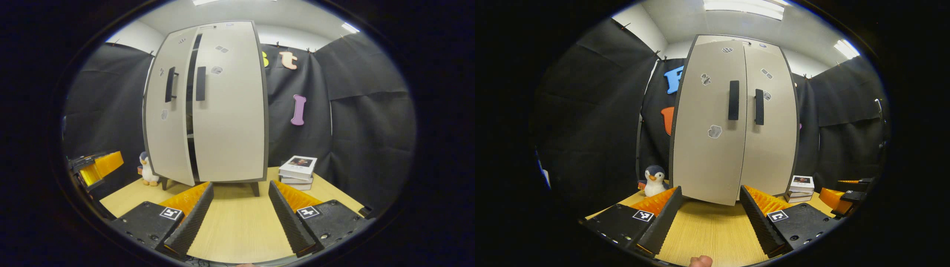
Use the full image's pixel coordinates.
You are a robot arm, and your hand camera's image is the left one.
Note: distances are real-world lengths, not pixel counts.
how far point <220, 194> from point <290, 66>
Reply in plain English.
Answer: About 123.8 cm, straight-line.
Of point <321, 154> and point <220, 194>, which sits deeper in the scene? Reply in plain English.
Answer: Point <321, 154> is the farther one.
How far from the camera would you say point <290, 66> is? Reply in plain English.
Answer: 84.9 cm or so.
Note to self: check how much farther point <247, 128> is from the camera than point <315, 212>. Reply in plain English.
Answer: Roughly 34.4 cm.
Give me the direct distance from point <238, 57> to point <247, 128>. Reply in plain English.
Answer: 31.1 cm
